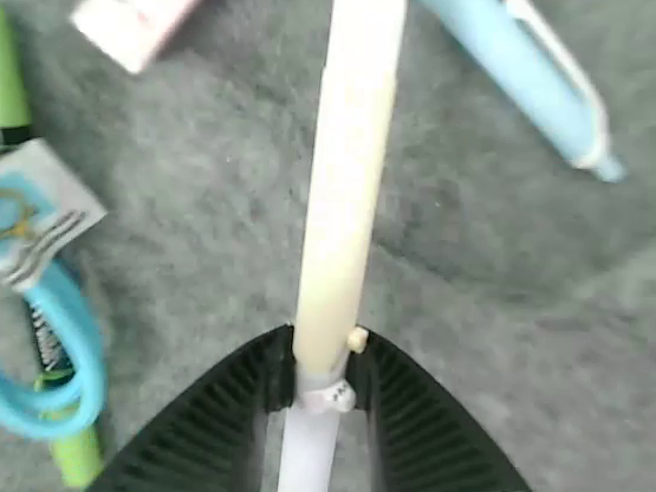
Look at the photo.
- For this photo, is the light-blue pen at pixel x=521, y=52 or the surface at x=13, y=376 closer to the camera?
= light-blue pen at pixel x=521, y=52
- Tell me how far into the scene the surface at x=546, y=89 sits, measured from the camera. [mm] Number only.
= 126
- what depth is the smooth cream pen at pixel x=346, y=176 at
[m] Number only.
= 0.105
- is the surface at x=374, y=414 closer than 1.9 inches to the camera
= No.
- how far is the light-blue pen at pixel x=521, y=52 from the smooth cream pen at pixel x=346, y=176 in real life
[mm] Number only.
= 54
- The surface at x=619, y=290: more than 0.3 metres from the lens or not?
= No.
